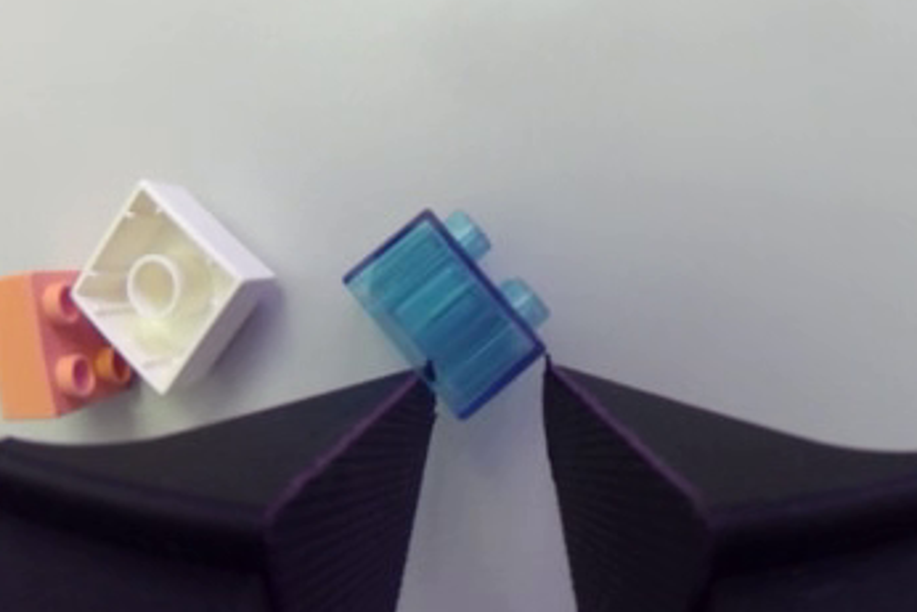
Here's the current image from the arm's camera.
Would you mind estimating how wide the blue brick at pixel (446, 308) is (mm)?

It measures about 19 mm.

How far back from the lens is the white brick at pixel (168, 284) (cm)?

I'd say 11.1 cm.

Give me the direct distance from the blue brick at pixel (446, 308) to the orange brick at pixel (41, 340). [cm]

Somewhere around 8.7 cm.

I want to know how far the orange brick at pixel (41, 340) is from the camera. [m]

Maybe 0.098 m.

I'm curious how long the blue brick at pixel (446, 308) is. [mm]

Somewhere around 31 mm.

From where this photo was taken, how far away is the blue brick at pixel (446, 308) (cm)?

Estimated at 9.7 cm.

